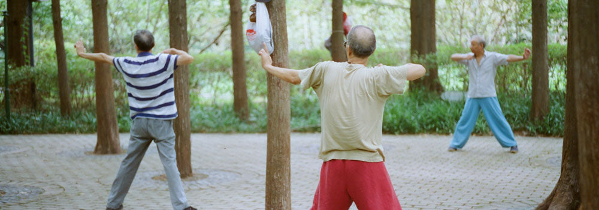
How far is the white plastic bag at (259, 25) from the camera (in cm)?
453.9
